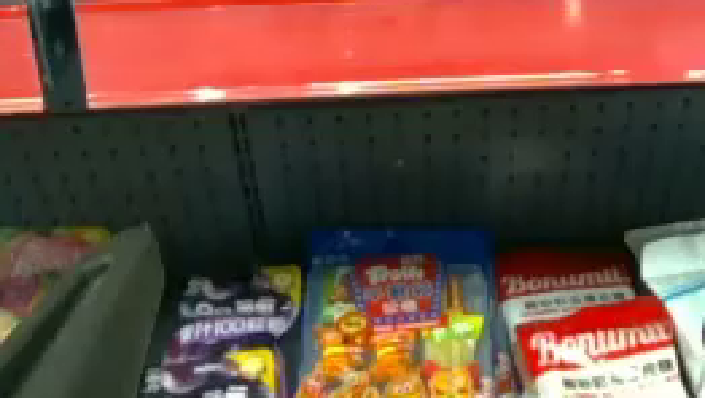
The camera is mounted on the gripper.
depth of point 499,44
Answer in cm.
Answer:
The camera is separated from point 499,44 by 34.1 centimeters.
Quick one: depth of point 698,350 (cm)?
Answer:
The depth of point 698,350 is 64.2 centimeters.
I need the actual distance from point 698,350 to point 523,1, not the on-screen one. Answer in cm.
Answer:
The actual distance between point 698,350 and point 523,1 is close to 41.0 centimeters.
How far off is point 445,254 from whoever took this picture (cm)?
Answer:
Point 445,254 lies at roughly 75.1 centimeters from the camera.
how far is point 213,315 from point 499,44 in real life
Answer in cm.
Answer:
The distance of point 499,44 from point 213,315 is about 46.1 centimeters.
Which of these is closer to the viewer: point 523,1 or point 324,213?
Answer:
Between point 523,1 and point 324,213, the lens is nearest to point 523,1.
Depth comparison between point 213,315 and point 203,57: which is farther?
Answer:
Depth comparison of point 213,315 and point 203,57: the farther is point 213,315.
